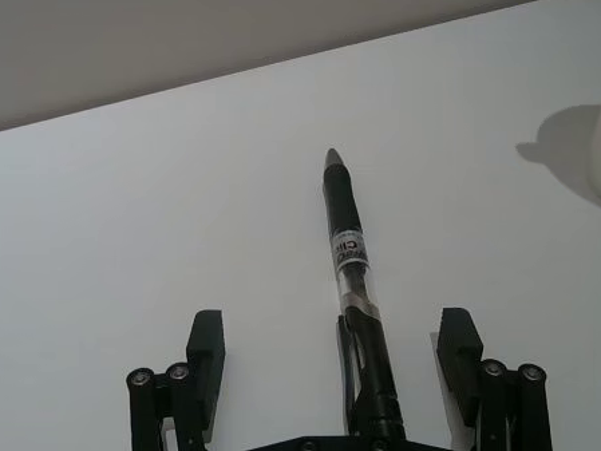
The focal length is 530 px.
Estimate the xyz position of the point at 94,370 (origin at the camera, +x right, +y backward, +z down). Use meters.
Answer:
(-0.067, -0.174, 0.047)

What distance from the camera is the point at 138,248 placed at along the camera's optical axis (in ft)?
0.694

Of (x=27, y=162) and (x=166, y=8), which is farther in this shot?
(x=166, y=8)

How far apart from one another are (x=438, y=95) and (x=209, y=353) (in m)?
0.197

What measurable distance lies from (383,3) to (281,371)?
0.254 metres

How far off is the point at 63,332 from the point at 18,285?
0.031m

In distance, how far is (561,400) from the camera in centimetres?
16.2

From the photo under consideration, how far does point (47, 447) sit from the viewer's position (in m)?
0.156

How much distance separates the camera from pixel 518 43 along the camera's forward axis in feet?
1.083

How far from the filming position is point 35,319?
0.617 feet

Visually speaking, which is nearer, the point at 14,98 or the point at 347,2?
the point at 14,98

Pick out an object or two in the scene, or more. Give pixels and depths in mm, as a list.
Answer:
- slim black-and-silver pen (348,257): 192 mm

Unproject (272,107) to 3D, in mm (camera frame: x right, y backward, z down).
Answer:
(-15, -282, -63)

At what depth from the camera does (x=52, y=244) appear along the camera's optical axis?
0.701 ft

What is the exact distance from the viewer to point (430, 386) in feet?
0.547

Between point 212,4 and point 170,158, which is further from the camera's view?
point 212,4

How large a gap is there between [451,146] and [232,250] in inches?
4.77

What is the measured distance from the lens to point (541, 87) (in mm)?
292
